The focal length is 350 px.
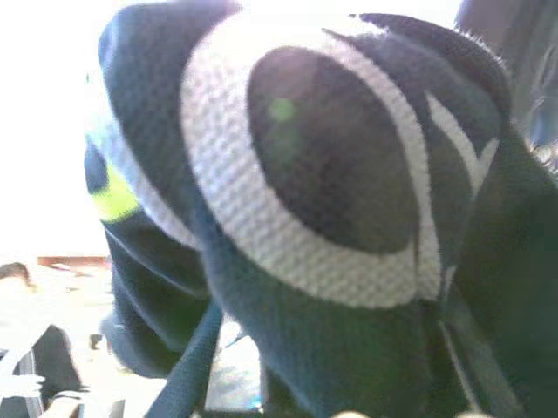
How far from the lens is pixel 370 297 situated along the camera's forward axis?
0.207 ft

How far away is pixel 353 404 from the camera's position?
63 millimetres

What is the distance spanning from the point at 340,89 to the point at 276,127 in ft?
0.044

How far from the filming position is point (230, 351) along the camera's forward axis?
0.066 metres

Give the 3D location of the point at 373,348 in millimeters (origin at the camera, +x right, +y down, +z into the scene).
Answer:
(17, 27, 63)

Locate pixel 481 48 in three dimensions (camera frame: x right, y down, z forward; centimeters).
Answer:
(3.9, -3.0, 6.7)

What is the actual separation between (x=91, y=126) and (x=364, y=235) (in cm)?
5.5

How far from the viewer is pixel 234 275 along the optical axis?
63mm

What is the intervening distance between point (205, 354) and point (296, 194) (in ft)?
0.114

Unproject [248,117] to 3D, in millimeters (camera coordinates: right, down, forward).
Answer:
(-5, -15, 61)

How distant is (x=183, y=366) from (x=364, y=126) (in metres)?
0.055

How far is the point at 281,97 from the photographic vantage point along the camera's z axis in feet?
0.201

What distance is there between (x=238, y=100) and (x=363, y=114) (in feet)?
0.073

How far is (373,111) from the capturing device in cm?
6.3

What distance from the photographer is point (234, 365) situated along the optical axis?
0.212ft

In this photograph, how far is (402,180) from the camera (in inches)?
2.55

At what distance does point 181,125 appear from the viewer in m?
0.060

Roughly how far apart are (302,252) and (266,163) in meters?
0.017
